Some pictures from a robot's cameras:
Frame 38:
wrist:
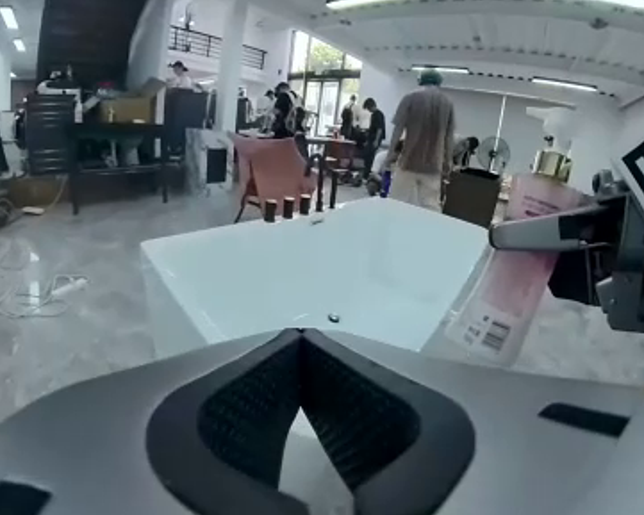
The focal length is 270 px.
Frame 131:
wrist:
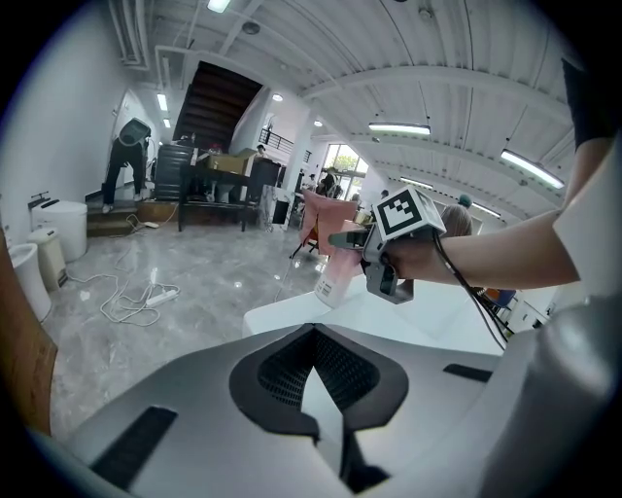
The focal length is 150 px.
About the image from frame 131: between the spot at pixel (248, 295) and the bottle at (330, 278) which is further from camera spot at pixel (248, 295)
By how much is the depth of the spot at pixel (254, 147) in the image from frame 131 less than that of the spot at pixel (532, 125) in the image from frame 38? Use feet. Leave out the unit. 7.2
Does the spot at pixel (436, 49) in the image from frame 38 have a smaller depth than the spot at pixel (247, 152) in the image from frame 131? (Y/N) N
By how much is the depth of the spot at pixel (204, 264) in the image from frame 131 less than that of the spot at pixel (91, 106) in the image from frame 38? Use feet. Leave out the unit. 2.6
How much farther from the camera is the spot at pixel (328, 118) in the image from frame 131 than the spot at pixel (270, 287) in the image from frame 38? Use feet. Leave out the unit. 5.3
